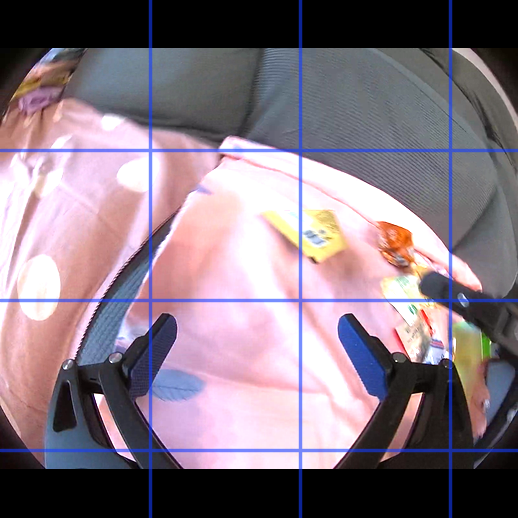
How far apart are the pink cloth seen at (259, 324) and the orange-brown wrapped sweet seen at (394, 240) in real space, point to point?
Roughly 0.240 m.
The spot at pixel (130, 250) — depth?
Roughly 0.180 m from the viewpoint.
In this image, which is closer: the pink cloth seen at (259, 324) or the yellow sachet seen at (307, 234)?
The pink cloth, by the look of it.
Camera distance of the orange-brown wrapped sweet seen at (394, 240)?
About 0.254 m.
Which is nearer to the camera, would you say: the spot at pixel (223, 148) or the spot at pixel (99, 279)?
The spot at pixel (99, 279).
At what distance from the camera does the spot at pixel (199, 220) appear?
Maybe 0.199 m.
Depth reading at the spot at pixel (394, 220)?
Close to 0.318 m.
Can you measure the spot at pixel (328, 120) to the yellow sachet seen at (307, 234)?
About 0.232 m apart.
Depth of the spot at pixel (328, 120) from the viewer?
Around 0.268 m.
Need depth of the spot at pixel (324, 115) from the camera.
Depth: 0.264 m.
